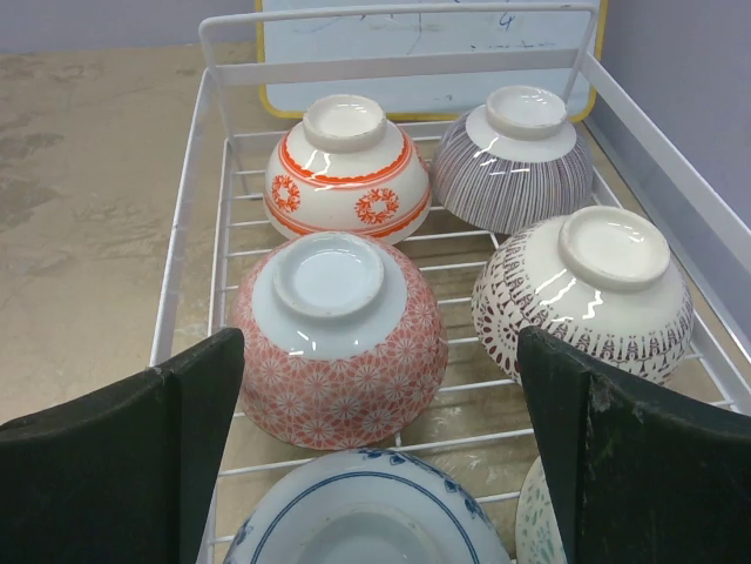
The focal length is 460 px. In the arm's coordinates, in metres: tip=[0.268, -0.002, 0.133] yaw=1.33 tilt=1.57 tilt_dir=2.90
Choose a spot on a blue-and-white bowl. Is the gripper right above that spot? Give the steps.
Blue-and-white bowl: pixel (366, 505)
Spot straight below the gripper: (380, 413)
Error right in the picture ≈ -0.004 m
Error up in the picture ≈ -0.043 m
Picture right, in the arm's axes = (cos(yaw), sin(yaw)) = (cos(1.33), sin(1.33)) = (0.238, 0.971)
Picture up, in the arm's axes = (-sin(yaw), cos(yaw)) = (-0.971, 0.238)
Move = error right × picture right + error up × picture up = -0.004 × (0.238, 0.971) + (-0.043) × (-0.971, 0.238) = (0.041, -0.014) m
Target = tip + move = (0.268, -0.002) + (0.041, -0.014) = (0.309, -0.016) m
Length of the move = √(0.041² + (-0.014)²) = 0.043 m
Lined up (within 0.02 m)? 0.043 ≥ 0.02, so no
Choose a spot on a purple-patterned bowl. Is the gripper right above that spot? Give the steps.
Purple-patterned bowl: pixel (512, 161)
Spot straight below the gripper: (380, 413)
Error right in the picture ≈ 0.080 m
Error up in the picture ≈ 0.148 m
Picture right, in the arm's axes = (cos(yaw), sin(yaw)) = (cos(1.33), sin(1.33)) = (0.238, 0.971)
Picture up, in the arm's axes = (-sin(yaw), cos(yaw)) = (-0.971, 0.238)
Move = error right × picture right + error up × picture up = 0.080 × (0.238, 0.971) + 0.148 × (-0.971, 0.238) = (-0.125, 0.113) m
Target = tip + move = (0.268, -0.002) + (-0.125, 0.113) = (0.143, 0.111) m
Length of the move = √((-0.125)² + 0.113²) = 0.169 m
Lined up (within 0.02 m)? 0.169 ≥ 0.02, so no
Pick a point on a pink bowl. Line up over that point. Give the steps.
Pink bowl: pixel (313, 398)
Spot straight below the gripper: (380, 413)
Error right in the picture ≈ -0.027 m
Error up in the picture ≈ 0.002 m
Picture right, in the arm's axes = (cos(yaw), sin(yaw)) = (cos(1.33), sin(1.33)) = (0.238, 0.971)
Picture up, in the arm's axes = (-sin(yaw), cos(yaw)) = (-0.971, 0.238)
Move = error right × picture right + error up × picture up = -0.027 × (0.238, 0.971) + 0.002 × (-0.971, 0.238) = (-0.008, -0.026) m
Target = tip + move = (0.268, -0.002) + (-0.008, -0.026) = (0.260, -0.028) m
Length of the move = √((-0.008)² + (-0.026)²) = 0.027 m
Already lined up (within 0.02 m)? 0.027 ≥ 0.02, so no
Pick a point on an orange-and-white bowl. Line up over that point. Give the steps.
Orange-and-white bowl: pixel (345, 170)
Spot straight below the gripper: (380, 413)
Error right in the picture ≈ -0.020 m
Error up in the picture ≈ 0.134 m
Picture right, in the arm's axes = (cos(yaw), sin(yaw)) = (cos(1.33), sin(1.33)) = (0.238, 0.971)
Picture up, in the arm's axes = (-sin(yaw), cos(yaw)) = (-0.971, 0.238)
Move = error right × picture right + error up × picture up = -0.020 × (0.238, 0.971) + 0.134 × (-0.971, 0.238) = (-0.135, 0.012) m
Target = tip + move = (0.268, -0.002) + (-0.135, 0.012) = (0.133, 0.010) m
Length of the move = √((-0.135)² + 0.012²) = 0.136 m
Already lined up (within 0.02 m)? 0.136 ≥ 0.02, so no
